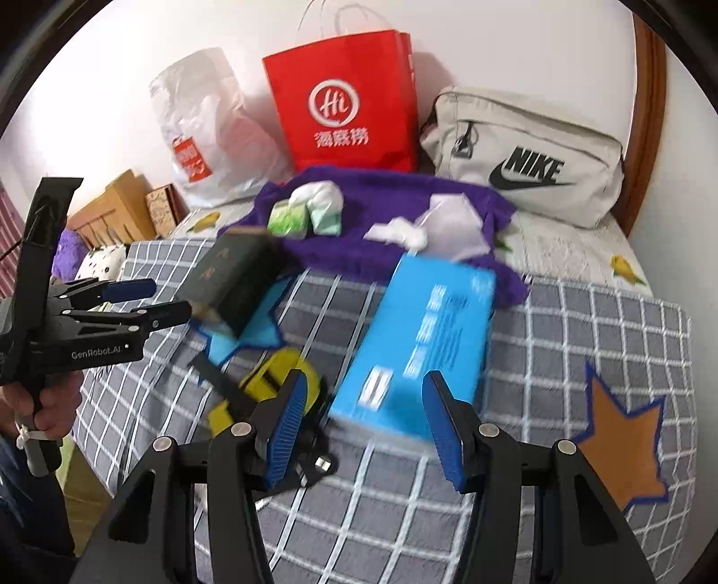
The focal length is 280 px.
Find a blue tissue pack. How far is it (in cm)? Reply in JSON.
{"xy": [432, 317], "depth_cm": 19.7}
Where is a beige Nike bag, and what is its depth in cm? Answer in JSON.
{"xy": [522, 147], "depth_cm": 30.4}
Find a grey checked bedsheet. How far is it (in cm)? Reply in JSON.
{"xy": [387, 519], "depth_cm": 15.8}
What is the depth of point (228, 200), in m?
0.48
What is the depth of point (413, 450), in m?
0.18
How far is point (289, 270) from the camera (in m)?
0.34
